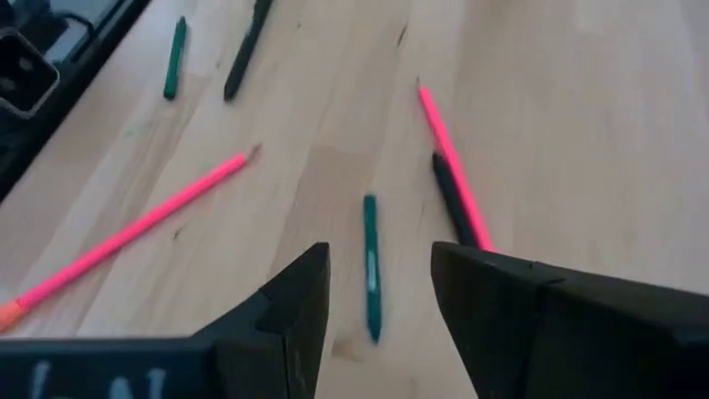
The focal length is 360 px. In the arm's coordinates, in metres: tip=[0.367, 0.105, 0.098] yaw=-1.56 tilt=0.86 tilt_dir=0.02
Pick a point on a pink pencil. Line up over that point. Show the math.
Pink pencil: pixel (229, 167)
Where the gripper would land: (377, 321)
Gap right in the picture ≈ -0.098 m
Gap up in the picture ≈ 0.099 m
Picture right, in the arm's axes = (cos(yaw), sin(yaw)) = (cos(-1.56), sin(-1.56)) = (0.011, -1.000)
Picture up, in the arm's axes = (-sin(yaw), cos(yaw)) = (1.000, 0.011)
Move = gap right * picture right + gap up * picture up = -0.098 * (0.011, -1.000) + 0.099 * (1.000, 0.011) = (0.098, 0.099) m
New position = tip + move = (0.367, 0.105) + (0.098, 0.099) = (0.465, 0.204) m
Distance to move = sqrt(0.098^2 + 0.099^2) = 0.139 m
Already lined up (within 0.02 m)? 0.139 >= 0.02, so no
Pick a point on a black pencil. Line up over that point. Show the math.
Black pencil: pixel (249, 38)
Where the gripper would land: (377, 321)
Gap right in the picture ≈ -0.101 m
Gap up in the picture ≈ 0.223 m
Picture right, in the arm's axes = (cos(yaw), sin(yaw)) = (cos(-1.56), sin(-1.56)) = (0.011, -1.000)
Picture up, in the arm's axes = (-sin(yaw), cos(yaw)) = (1.000, 0.011)
Move = gap right * picture right + gap up * picture up = -0.101 * (0.011, -1.000) + 0.223 * (1.000, 0.011) = (0.222, 0.103) m
New position = tip + move = (0.367, 0.105) + (0.222, 0.103) = (0.589, 0.208) m
Distance to move = sqrt(0.222^2 + 0.103^2) = 0.245 m
Already lined up (within 0.02 m)? 0.245 >= 0.02, so no
